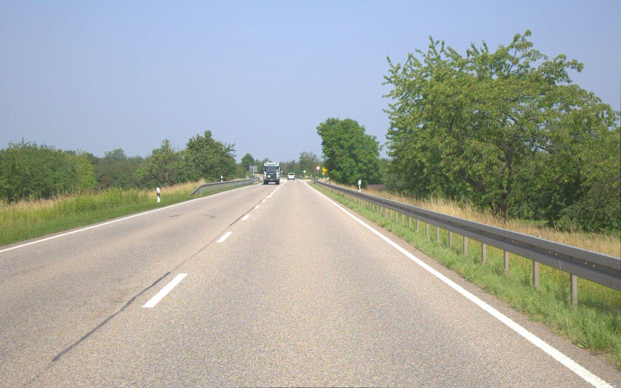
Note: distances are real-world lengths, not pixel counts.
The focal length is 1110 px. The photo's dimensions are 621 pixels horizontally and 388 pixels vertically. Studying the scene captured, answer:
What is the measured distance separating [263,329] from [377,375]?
2710 millimetres

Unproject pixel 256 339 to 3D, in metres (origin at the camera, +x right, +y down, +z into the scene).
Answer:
(-0.48, 1.38, 10.33)

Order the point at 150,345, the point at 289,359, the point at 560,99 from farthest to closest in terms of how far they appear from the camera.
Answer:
1. the point at 560,99
2. the point at 150,345
3. the point at 289,359

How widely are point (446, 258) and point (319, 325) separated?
8.89 m

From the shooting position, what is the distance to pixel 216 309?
1256 centimetres

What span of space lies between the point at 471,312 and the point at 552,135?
27096 mm

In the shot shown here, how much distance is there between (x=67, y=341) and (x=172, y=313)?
2.10 meters

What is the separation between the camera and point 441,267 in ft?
61.4

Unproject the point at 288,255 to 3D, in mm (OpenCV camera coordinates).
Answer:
(-386, 1222, 20823)

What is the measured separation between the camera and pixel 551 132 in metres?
38.7

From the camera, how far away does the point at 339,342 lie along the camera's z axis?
10.2 meters

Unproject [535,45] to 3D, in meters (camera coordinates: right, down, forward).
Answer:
(8.67, -5.49, 42.23)

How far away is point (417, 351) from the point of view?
9.80 meters

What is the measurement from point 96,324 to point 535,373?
15.2 ft

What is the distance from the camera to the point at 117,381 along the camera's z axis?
8.21 meters

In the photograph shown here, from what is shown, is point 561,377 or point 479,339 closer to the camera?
point 561,377

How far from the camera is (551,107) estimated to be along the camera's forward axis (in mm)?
41116

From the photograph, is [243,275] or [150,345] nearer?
[150,345]

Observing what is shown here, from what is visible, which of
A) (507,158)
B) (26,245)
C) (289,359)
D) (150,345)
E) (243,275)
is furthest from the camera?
(507,158)

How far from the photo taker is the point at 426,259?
806 inches

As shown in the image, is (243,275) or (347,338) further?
(243,275)

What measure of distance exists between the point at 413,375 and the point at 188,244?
1504cm

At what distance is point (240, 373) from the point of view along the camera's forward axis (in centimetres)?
856
